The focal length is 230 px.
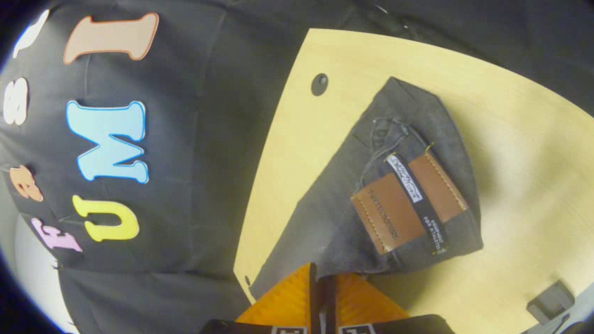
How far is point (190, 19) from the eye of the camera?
0.448 meters

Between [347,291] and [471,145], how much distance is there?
0.799 ft

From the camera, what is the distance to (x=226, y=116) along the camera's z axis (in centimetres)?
68.8

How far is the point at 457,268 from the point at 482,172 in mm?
147

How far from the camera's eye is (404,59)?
290 mm

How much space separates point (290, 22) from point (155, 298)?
1.835 meters

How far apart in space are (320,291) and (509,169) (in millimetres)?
250

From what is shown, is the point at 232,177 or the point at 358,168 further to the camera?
the point at 232,177

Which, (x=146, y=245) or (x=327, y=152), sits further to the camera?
(x=146, y=245)

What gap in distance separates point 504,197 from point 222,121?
2.418 ft

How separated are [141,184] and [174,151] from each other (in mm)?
215

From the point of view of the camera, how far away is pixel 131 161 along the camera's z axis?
61.2 cm

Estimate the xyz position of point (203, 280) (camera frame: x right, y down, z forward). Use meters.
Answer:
(-0.640, 0.839, 1.210)

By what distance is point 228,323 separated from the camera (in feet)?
0.213

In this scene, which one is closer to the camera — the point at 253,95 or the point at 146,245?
the point at 253,95

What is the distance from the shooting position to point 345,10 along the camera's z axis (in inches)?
23.04

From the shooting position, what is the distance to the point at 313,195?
0.451 m

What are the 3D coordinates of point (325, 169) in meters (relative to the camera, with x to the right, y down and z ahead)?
(0.054, 0.006, 0.427)

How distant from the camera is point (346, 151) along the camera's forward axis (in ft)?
1.222

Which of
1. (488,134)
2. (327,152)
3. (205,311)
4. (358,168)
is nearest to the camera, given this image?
(488,134)

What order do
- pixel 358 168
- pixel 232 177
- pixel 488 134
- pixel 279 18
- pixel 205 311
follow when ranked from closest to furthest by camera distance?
1. pixel 488 134
2. pixel 358 168
3. pixel 279 18
4. pixel 232 177
5. pixel 205 311

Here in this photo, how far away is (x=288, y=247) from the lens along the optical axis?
534 millimetres

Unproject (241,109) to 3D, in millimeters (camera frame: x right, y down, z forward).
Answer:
(-186, -213, 700)
